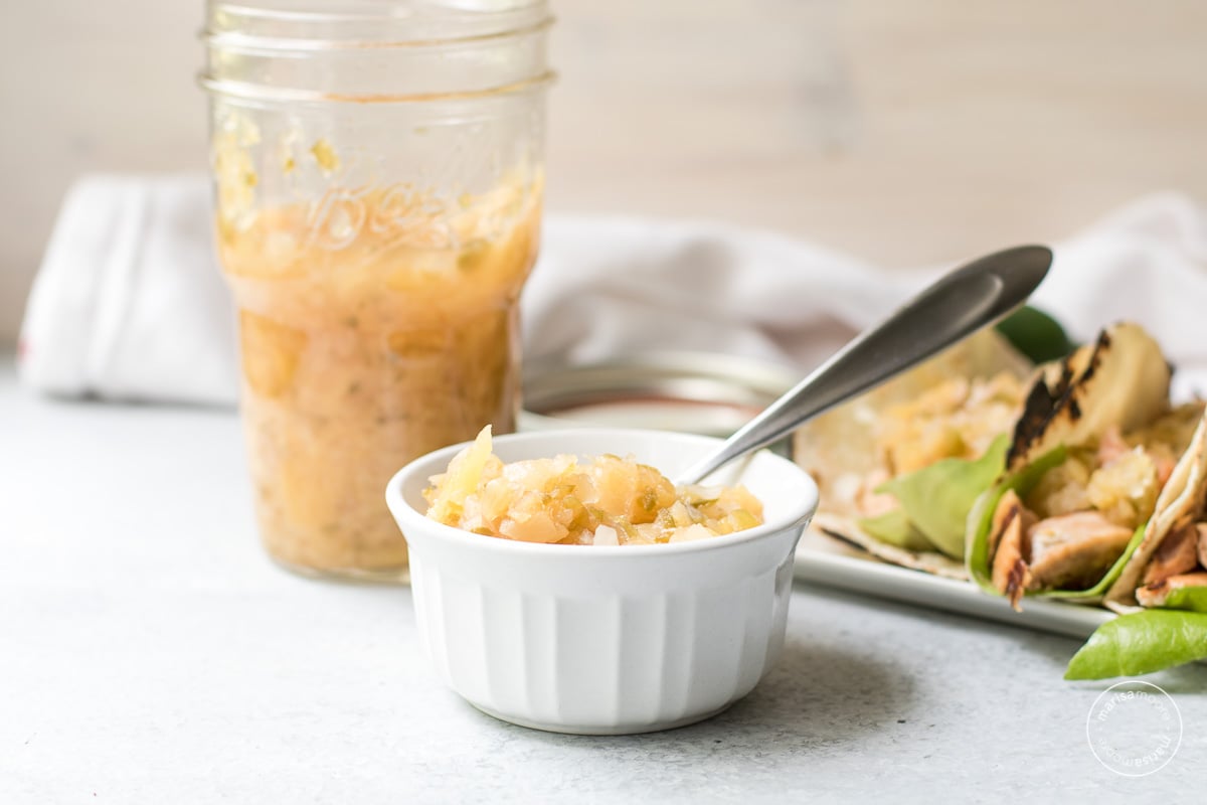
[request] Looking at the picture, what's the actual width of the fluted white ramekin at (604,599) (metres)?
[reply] I'd estimate 0.074 metres.
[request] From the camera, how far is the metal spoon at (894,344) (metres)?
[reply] 0.497 metres.
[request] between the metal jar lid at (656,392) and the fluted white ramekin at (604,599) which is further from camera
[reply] It would be the metal jar lid.
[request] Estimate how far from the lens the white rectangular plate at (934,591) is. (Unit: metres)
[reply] 0.504 metres.
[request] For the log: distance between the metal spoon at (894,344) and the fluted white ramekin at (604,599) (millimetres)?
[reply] I get 104 millimetres.
